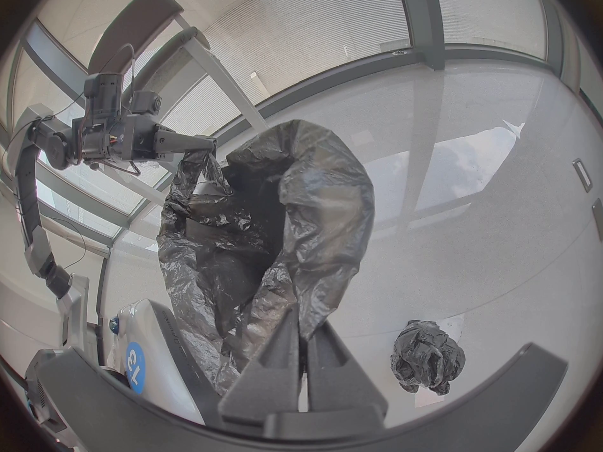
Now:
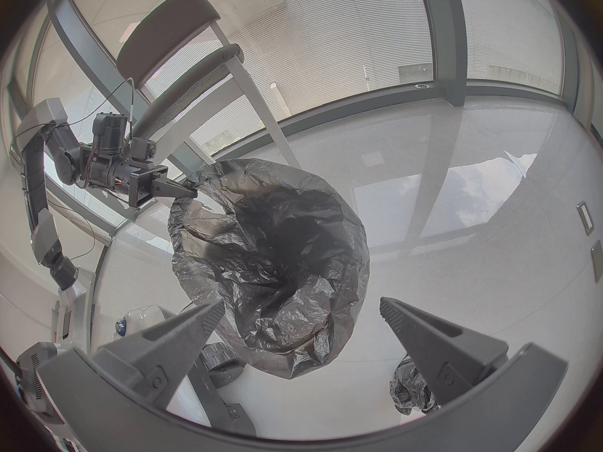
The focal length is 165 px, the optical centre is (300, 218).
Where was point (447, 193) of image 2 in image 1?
[436, 153]
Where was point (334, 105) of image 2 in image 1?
[311, 81]
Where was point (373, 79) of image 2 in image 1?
[349, 50]
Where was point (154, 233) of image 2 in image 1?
[149, 237]
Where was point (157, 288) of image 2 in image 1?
[156, 290]
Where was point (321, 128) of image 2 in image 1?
[301, 106]
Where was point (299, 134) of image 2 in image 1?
[278, 114]
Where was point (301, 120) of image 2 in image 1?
[279, 100]
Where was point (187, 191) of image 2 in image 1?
moved
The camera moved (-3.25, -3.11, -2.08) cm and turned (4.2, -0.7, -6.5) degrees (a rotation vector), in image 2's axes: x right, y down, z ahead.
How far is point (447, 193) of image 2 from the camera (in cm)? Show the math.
Same point in image 1: (436, 153)
Lens distortion: too large to triangulate
Depth ≈ 34.5 cm
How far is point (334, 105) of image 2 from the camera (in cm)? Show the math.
Same point in image 1: (311, 81)
Lens distortion: too large to triangulate
Depth ≈ 67.5 cm
